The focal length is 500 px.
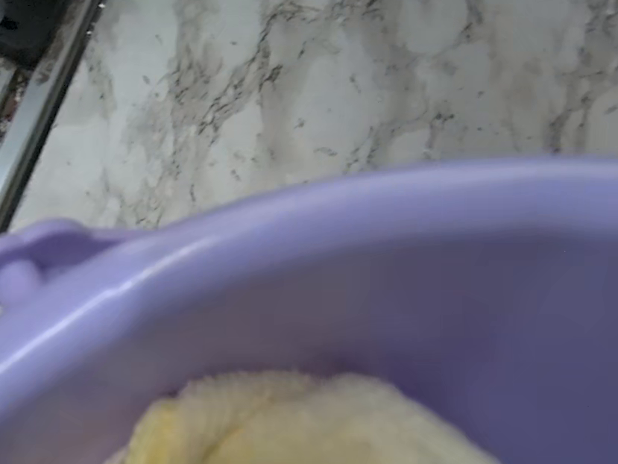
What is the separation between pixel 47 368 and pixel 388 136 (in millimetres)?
304

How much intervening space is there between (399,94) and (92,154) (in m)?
0.201

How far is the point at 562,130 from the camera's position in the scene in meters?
0.420

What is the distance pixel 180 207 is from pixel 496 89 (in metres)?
0.246

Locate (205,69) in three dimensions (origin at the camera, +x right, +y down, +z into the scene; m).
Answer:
(-0.060, -0.084, 0.289)

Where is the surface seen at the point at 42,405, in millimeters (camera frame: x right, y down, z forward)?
(-32, 19, 53)

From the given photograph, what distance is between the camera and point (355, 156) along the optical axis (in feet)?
1.052

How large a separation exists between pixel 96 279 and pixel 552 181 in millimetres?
54

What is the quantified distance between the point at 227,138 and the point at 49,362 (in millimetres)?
238

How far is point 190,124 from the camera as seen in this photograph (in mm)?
272

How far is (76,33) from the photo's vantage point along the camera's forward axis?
25.5 cm

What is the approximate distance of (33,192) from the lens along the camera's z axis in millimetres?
214

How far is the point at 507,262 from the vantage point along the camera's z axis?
75 millimetres

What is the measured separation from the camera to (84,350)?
54mm

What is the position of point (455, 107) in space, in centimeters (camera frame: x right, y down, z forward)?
(8.5, -7.1, 37.6)

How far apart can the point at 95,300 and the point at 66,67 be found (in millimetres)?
237

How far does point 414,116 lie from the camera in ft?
1.165

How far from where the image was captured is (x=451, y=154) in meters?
0.360
